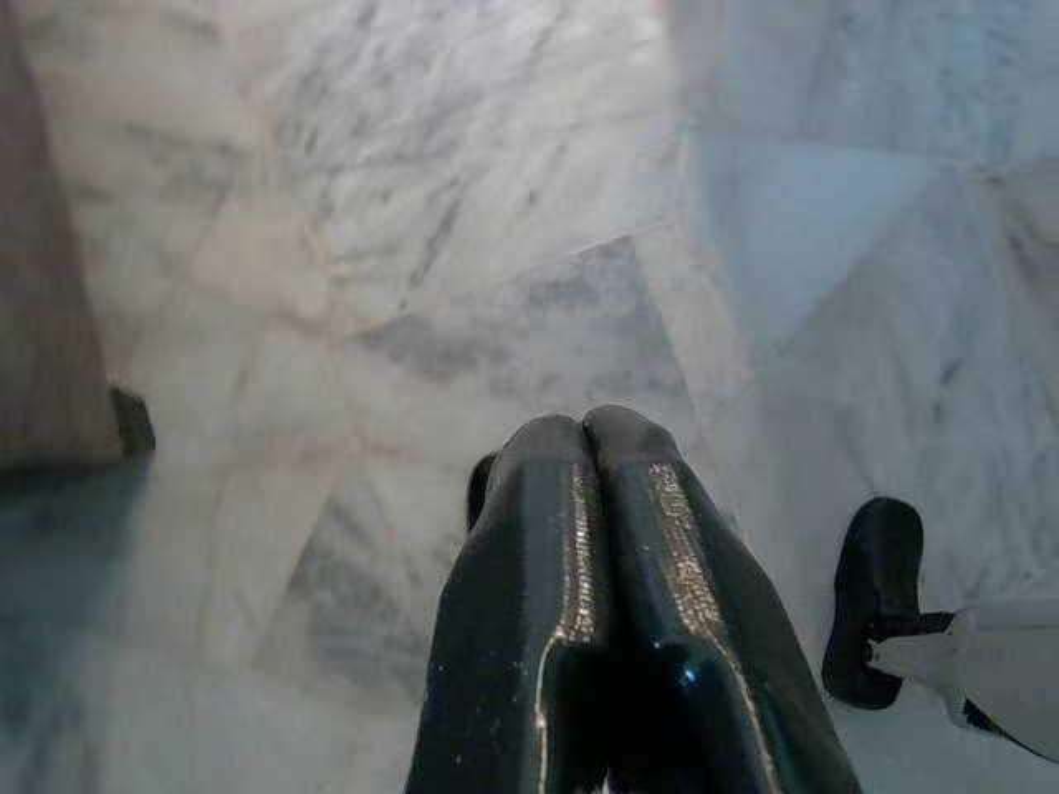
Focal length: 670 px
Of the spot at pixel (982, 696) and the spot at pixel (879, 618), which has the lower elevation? the spot at pixel (879, 618)
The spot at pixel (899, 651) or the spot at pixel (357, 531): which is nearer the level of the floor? the spot at pixel (357, 531)
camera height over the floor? 64.2 centimeters
